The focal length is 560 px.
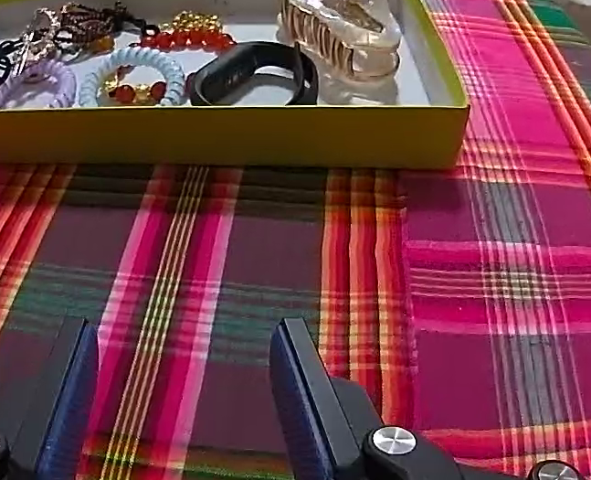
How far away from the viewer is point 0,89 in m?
0.262

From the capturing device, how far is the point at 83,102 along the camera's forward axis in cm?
26.9

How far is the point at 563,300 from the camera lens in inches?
7.91

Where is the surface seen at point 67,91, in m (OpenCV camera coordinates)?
(-0.114, -0.075, 0.261)

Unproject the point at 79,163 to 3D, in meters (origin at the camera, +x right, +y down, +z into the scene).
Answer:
(-0.096, -0.034, 0.238)

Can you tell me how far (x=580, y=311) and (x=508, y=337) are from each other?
3.6cm

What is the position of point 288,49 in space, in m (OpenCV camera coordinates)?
(-0.002, -0.095, 0.274)

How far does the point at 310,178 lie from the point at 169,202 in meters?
0.060

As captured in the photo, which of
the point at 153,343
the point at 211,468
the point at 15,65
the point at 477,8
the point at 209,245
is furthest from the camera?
the point at 477,8

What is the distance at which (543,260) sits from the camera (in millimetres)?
214

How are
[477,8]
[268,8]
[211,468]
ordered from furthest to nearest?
[477,8], [268,8], [211,468]

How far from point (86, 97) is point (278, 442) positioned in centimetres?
20.3

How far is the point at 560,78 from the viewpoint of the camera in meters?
0.307

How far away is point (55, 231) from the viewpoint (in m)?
0.213

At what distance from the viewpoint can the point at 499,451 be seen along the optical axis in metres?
0.162

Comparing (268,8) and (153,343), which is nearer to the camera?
(153,343)

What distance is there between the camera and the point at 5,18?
0.321 meters

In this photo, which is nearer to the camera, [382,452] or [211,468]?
[382,452]

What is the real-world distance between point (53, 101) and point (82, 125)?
0.050 m

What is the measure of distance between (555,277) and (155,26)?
0.848 feet

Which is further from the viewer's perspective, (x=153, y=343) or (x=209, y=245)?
(x=209, y=245)

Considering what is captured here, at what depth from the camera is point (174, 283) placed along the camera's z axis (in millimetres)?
200

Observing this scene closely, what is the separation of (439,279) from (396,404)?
5.4 cm
